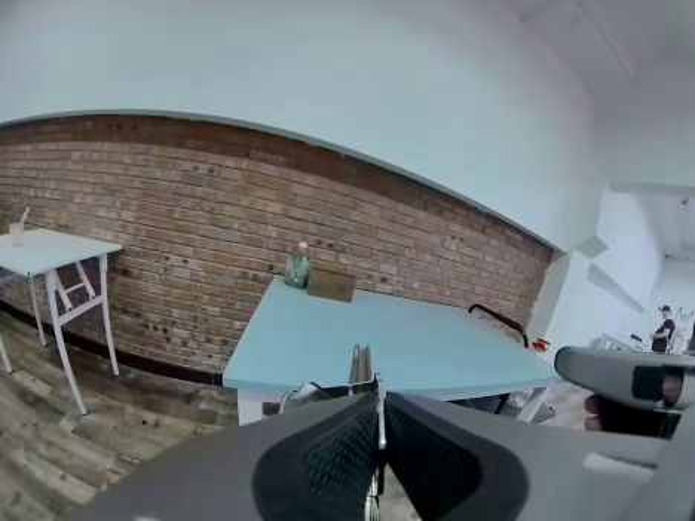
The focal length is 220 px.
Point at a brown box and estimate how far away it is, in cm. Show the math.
Pixel: (325, 284)
Edges: (309, 279), (352, 291)
Size in pixels = sqrt((352 - 309)^2 + (291 - 279)^2) = 45 px
Real size: about 18.5 cm
Distance from the camera = focal length * real size / size in pixels = 220 * 18.5 / 45 = 90.4 cm
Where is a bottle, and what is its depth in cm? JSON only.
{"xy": [299, 263], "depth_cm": 91.6}
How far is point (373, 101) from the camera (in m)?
0.86
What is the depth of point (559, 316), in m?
1.67
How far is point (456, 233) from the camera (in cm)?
133.1
